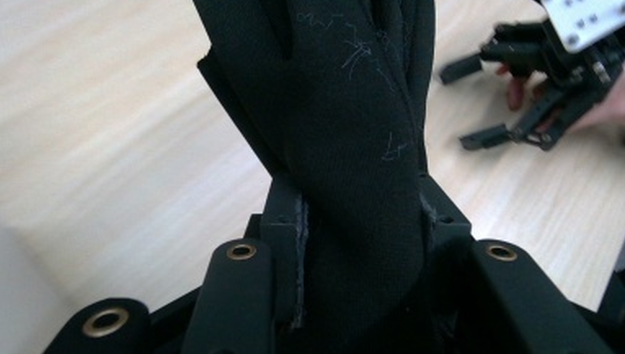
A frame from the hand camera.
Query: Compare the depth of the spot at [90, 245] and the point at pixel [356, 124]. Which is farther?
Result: The spot at [90, 245]
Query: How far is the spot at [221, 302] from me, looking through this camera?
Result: 5.9 cm
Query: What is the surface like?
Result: It is a pale surface with a light wood grain.
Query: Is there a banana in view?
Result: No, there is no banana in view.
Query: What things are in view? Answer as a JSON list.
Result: ["black fabric item", "black gripper jaws", "another black gripper", "part of a hand", "pale wood-grain surface"]
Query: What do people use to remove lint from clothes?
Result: A lint roller
